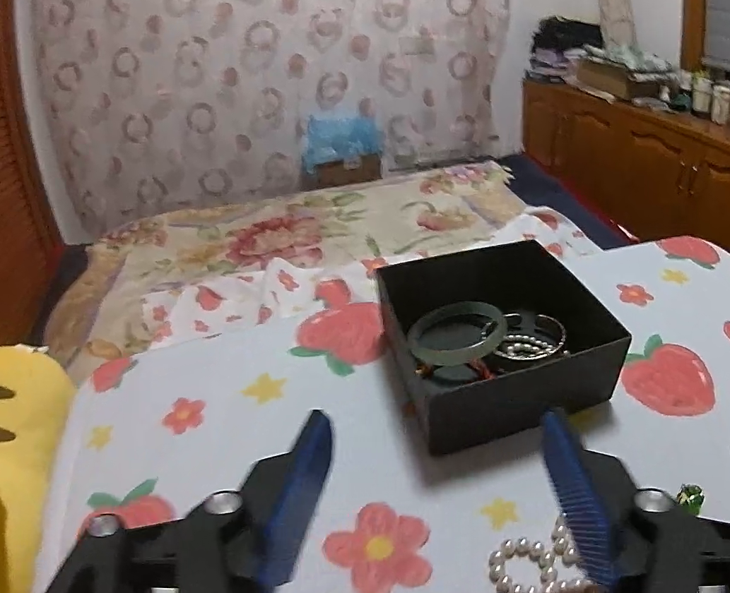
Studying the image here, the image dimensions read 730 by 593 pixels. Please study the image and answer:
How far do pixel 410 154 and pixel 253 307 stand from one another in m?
1.507

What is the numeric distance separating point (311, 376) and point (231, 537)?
239 mm

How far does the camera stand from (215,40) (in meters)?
1.633

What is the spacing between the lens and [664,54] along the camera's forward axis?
1423mm

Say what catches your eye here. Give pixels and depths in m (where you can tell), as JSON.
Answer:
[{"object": "green jade bangle", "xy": [458, 330]}, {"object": "beaded silver bracelet", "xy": [527, 346]}, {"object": "floral cover", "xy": [297, 231], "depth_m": 1.181}]

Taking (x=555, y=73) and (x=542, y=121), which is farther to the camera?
(x=542, y=121)

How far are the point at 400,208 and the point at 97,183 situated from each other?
5.250 ft

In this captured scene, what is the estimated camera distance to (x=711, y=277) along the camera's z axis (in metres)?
0.338

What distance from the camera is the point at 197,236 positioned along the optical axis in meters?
1.229

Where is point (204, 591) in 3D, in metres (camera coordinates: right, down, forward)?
(-0.028, 0.046, 0.054)

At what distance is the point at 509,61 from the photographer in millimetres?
1945

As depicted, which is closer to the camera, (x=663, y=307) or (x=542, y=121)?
(x=663, y=307)

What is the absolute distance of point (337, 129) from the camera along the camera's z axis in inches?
76.95

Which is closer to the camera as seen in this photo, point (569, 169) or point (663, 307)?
point (663, 307)

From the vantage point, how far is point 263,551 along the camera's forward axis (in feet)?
0.228

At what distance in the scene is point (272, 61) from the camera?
69.10 inches

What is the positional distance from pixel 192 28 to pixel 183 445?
195.6 cm

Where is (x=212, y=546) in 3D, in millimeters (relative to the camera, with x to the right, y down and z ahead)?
(-29, 44, 66)
